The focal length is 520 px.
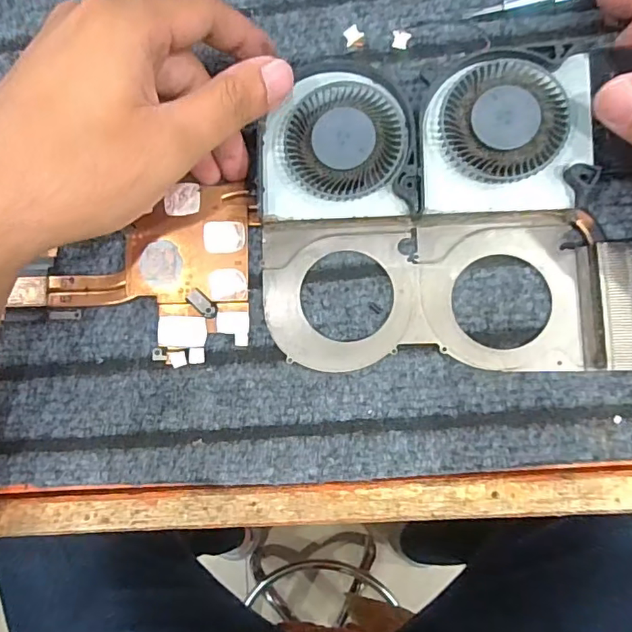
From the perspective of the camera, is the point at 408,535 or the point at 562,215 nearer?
the point at 562,215

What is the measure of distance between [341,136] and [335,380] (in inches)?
4.33

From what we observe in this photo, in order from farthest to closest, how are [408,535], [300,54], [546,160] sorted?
[408,535] → [300,54] → [546,160]

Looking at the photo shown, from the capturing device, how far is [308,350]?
0.791ft

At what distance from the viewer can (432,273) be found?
244mm

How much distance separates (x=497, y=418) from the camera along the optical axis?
0.780 feet

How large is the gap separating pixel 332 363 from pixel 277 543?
32.90 inches

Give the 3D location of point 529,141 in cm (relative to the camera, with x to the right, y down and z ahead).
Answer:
(8.9, -7.4, 23.2)

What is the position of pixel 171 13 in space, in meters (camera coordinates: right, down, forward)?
(-0.052, -0.109, 0.181)

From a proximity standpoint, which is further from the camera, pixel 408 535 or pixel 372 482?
pixel 408 535

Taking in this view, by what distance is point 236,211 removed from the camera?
0.246m

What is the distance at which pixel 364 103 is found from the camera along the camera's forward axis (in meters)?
0.237

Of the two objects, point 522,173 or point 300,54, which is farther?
point 300,54

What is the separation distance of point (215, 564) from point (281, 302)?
2.906ft

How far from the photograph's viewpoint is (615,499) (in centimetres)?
23.7

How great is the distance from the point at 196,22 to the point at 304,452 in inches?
7.24

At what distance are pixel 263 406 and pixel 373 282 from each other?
0.078 meters

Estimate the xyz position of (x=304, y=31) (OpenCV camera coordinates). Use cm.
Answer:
(-0.7, -14.5, 26.5)

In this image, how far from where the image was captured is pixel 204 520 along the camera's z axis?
9.29 inches

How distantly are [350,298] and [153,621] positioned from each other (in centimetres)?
37.8

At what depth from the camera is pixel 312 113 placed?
0.773ft

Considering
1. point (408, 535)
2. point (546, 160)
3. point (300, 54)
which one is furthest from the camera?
point (408, 535)

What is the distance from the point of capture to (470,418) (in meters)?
0.238
